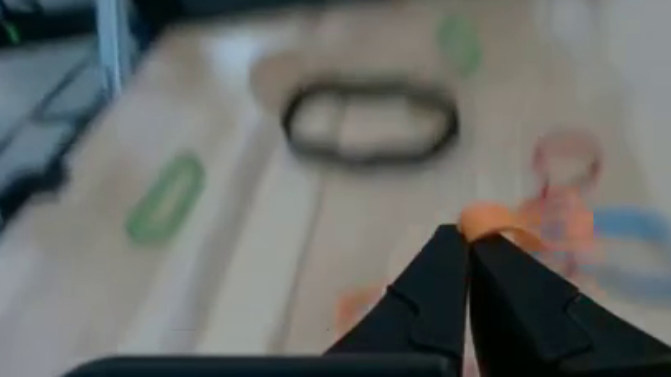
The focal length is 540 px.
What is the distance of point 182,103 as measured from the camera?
0.466 metres

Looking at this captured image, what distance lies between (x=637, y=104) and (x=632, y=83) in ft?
0.073

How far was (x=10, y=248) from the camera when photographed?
15.40 inches

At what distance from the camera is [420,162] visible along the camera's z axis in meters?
0.330

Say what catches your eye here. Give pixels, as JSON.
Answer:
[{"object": "orange rubber band", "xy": [537, 222]}]

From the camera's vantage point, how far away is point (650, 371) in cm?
3.7

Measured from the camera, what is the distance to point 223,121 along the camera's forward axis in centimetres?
42.7

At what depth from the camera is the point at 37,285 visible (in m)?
0.356

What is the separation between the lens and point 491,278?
0.080 metres

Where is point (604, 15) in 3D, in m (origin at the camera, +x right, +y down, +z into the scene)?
(0.208, -0.134, 0.382)

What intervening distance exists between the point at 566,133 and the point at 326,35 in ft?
0.823

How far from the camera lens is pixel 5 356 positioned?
12.69 inches

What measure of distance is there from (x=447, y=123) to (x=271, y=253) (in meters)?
0.137

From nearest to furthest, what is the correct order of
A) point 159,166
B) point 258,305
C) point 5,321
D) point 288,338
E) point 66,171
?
1. point 288,338
2. point 258,305
3. point 5,321
4. point 159,166
5. point 66,171

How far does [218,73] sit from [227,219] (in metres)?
0.189

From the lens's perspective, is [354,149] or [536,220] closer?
[536,220]

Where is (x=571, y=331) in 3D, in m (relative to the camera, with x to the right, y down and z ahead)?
(0.028, 0.017, 0.061)
